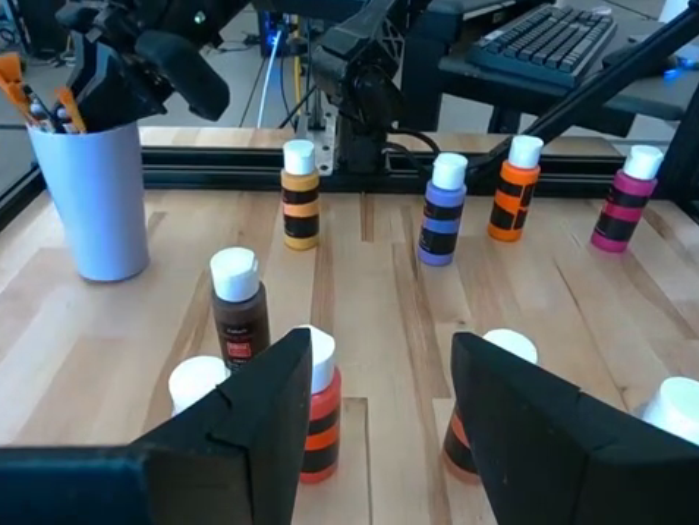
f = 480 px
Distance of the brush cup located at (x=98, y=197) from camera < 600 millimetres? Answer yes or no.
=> Yes.
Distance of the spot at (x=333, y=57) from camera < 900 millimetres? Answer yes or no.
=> Yes.
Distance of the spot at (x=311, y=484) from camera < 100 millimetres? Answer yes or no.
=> No.
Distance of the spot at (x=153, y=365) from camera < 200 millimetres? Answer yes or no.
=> No.
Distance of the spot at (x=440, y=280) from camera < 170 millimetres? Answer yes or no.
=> No.
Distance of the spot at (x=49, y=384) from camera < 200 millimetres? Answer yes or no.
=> No.
